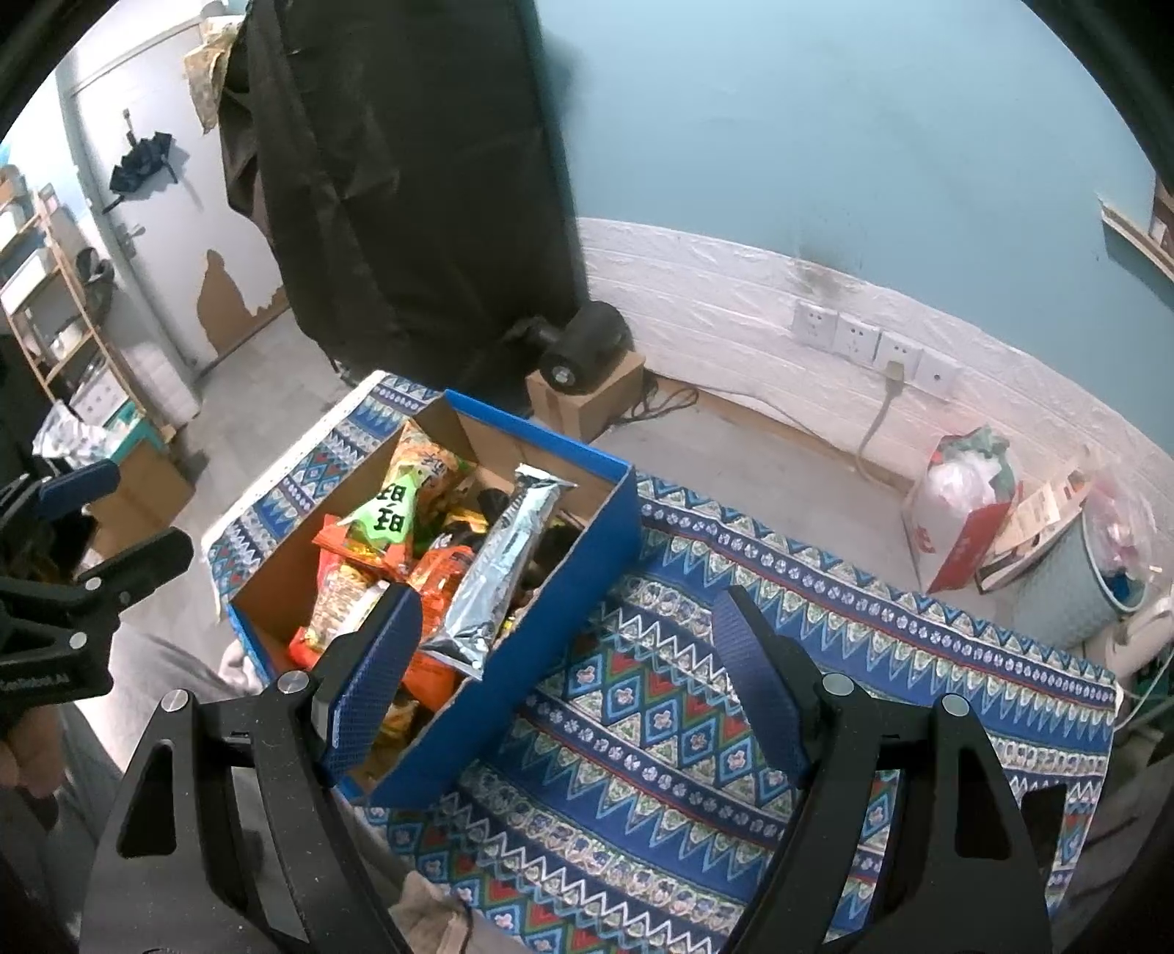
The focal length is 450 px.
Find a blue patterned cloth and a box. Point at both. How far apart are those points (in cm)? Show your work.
Blue patterned cloth: at (625, 816), depth ≈ 26.2 cm
Box: at (577, 415), depth ≈ 96.5 cm
Gap in the image plane ≈ 37.9 cm
Depth gap = 96.5 - 26.2 = 70.3 cm
Distance = √(gap in the image plane² + depth gap²) = √(37.9² + 70.3²) = 79.9 cm
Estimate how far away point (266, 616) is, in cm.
34.5
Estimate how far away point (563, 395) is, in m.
0.972
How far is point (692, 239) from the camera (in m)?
0.771
